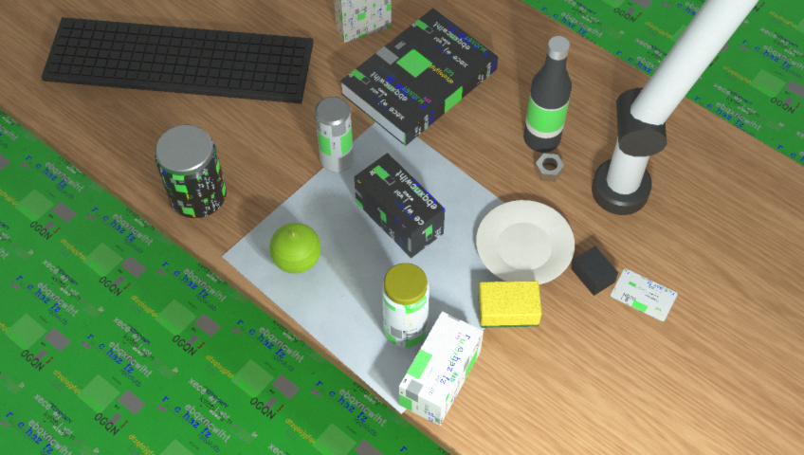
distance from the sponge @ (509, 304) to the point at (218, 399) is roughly 0.99 metres
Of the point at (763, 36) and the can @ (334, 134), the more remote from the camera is the point at (763, 36).
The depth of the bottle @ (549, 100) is 1.67 metres.
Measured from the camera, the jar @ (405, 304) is 1.50 metres away.
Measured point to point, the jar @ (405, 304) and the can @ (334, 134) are 0.32 metres apart.
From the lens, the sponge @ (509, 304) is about 1.61 metres away.
